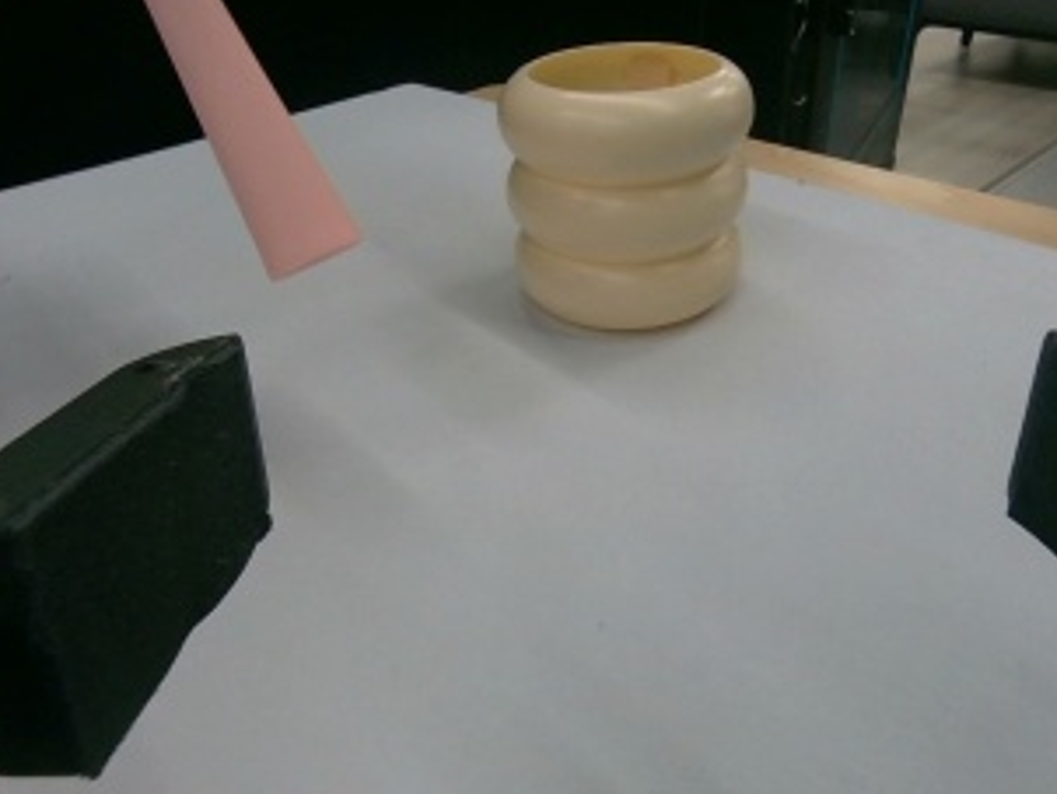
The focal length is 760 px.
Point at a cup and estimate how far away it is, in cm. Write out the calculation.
Location: (628, 180)
Opposite edges: (509, 187), (747, 187)
Apparent size = 747 - 509 = 238 px
Real size ≈ 9.7 cm
Distance = focal length · real size / apparent size = 760 · 9.7 / 238 = 31.0 cm
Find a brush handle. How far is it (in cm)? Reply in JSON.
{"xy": [243, 127], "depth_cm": 21.6}
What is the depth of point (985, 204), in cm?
46.3
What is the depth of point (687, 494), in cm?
24.4
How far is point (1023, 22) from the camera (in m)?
2.829
